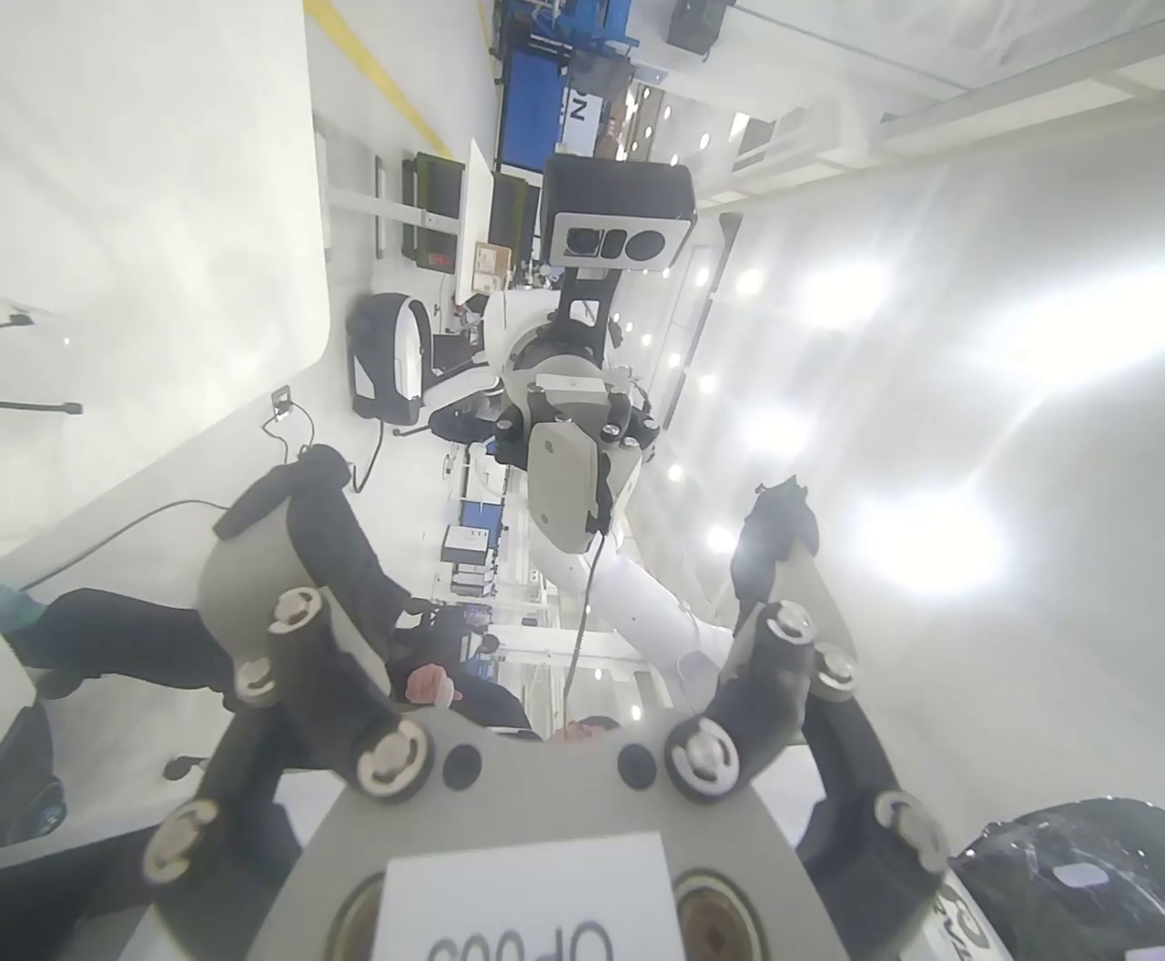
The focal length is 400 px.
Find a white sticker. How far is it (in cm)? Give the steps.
Position in the image: (528, 892)
Edge pixels: (380, 896), (673, 896)
Size in the image = 673 - 380 = 293 px
True size ≈ 3.4 cm
Depth = focal length * true size / size in the image = 400 * 3.4 / 293 = 4.6 cm
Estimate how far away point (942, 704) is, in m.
3.502
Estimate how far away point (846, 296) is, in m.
4.304
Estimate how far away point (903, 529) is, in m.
3.843
